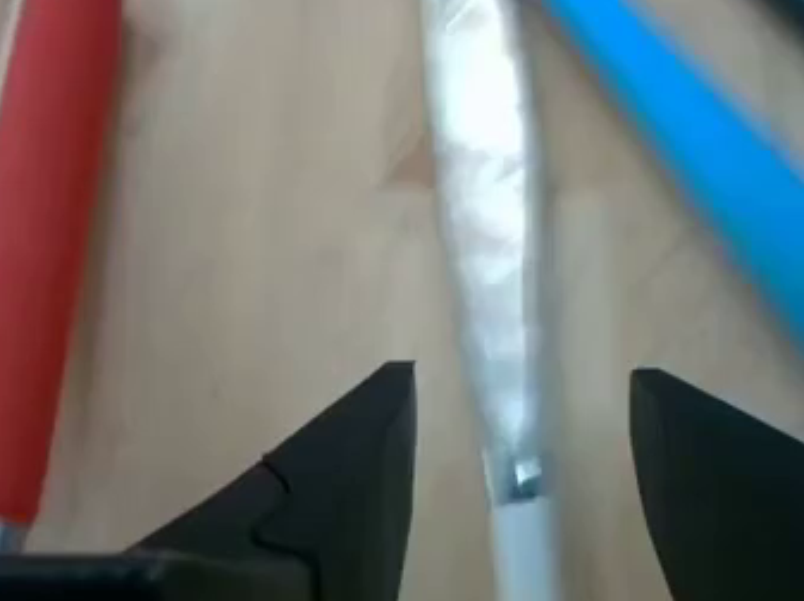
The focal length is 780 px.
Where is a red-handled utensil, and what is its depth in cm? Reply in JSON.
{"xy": [17, 280], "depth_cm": 13.5}
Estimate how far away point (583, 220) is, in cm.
15.3
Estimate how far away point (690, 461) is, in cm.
8.4
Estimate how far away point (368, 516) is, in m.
0.075
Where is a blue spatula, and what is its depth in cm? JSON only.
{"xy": [759, 184], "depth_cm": 13.8}
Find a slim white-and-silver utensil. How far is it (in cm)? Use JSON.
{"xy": [483, 234], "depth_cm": 14.6}
